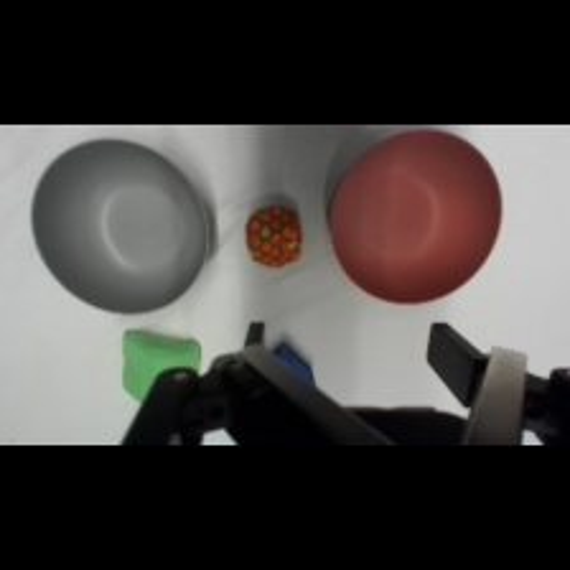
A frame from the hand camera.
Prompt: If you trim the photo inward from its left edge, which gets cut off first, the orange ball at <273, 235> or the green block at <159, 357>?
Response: The green block.

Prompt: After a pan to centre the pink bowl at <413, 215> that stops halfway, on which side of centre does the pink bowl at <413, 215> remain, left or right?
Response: Right.

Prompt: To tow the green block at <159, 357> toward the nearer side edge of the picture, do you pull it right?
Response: No.

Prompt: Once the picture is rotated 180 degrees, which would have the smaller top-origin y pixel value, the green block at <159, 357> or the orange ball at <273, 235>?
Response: The green block.

